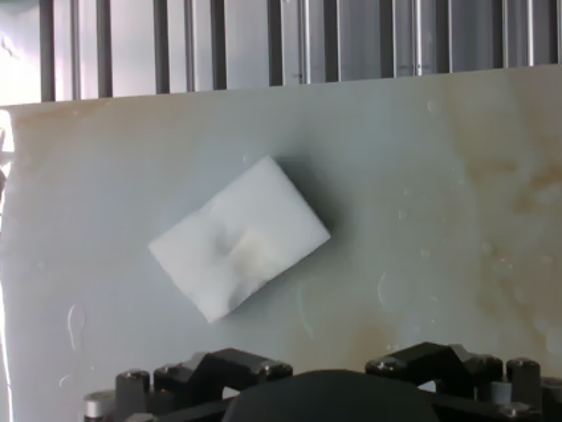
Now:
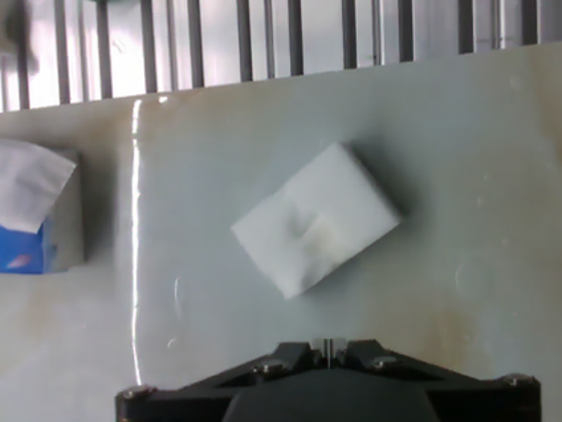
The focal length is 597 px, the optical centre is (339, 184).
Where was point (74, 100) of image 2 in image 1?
out of view
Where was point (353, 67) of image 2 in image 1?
[278, 84]
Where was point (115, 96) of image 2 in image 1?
[3, 104]
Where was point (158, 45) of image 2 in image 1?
[58, 52]
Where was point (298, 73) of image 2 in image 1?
[221, 88]
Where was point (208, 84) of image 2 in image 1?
[117, 94]
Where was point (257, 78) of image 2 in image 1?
[175, 91]
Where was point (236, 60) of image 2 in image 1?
[151, 72]
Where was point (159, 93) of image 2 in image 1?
[58, 102]
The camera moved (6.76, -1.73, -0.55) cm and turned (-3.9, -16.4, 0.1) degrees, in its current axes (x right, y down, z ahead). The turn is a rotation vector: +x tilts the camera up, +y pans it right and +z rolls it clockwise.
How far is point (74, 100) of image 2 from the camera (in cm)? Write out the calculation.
Match in image 1: out of view, so can't triangulate
Depth by eye: about 48.3 cm
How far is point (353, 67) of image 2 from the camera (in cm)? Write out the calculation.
Match in image 1: (278, 84)
Lens distortion: small
Without the rotation = (278, 84) rotated by (3.9, 16.4, -0.1) degrees = (451, 40)
Shift in x = 451 - 353 = 98 px
Pixels from centre = 451 - 339 = 112 px
Depth = (focal length * move right - pixels from centre * move ahead) / shift = (597 * 6.76 - 112 * (-0.55)) / 98 = (4035.72 - (-61.6)) / 98 = 4097.32 / 98 = 41.8 cm
